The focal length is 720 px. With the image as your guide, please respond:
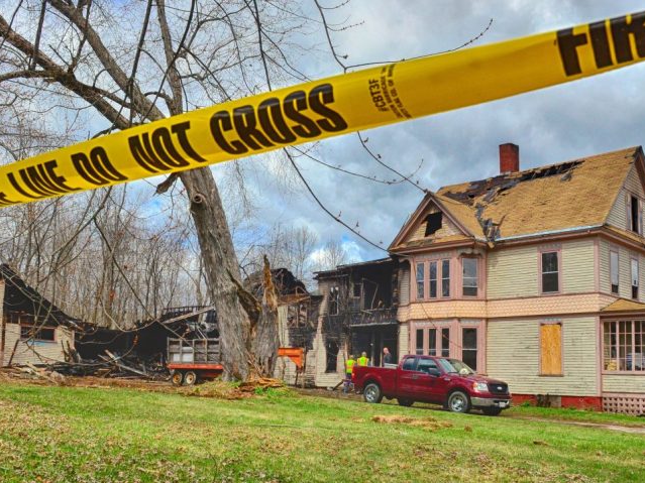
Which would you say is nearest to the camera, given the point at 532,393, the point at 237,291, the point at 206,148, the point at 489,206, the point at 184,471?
the point at 206,148

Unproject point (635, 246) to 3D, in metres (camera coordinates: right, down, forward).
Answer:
(13.97, 0.22, 31.91)

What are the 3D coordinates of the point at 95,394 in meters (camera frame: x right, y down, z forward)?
(-4.79, 3.24, 15.39)

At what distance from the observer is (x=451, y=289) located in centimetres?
3291

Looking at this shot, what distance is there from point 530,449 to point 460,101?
9474 mm

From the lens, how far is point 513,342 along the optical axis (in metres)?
31.3

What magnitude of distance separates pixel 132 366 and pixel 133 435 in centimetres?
3371

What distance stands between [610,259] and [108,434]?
84.2 ft

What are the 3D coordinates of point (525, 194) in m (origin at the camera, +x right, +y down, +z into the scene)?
(9.73, -2.28, 34.40)

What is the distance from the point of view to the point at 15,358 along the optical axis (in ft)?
139

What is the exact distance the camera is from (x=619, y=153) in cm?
3304

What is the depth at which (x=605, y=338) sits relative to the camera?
28917mm

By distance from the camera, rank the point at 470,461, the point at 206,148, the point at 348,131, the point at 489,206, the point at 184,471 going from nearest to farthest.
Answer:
the point at 348,131 → the point at 206,148 → the point at 184,471 → the point at 470,461 → the point at 489,206

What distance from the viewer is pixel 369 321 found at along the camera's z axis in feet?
128

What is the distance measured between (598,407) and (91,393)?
2037 centimetres

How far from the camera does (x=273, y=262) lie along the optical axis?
66399 mm

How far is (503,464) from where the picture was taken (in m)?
9.67

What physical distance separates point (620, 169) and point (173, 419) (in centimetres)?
2610

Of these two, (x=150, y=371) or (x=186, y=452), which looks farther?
(x=150, y=371)

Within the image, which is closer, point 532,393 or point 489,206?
point 532,393

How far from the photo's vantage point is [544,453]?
37.1 ft

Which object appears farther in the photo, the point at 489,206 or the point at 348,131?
the point at 489,206

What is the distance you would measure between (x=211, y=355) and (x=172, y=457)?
28962 millimetres
